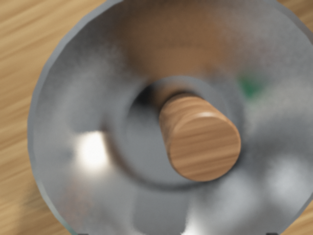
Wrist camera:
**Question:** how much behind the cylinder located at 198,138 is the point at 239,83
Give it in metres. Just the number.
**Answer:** 0.042

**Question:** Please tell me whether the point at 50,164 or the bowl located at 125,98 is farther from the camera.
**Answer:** bowl located at 125,98

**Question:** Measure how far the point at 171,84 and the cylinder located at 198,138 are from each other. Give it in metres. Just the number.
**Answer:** 0.055

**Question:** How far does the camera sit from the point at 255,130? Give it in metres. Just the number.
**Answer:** 0.168

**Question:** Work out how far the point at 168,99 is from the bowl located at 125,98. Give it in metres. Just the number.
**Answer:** 0.029

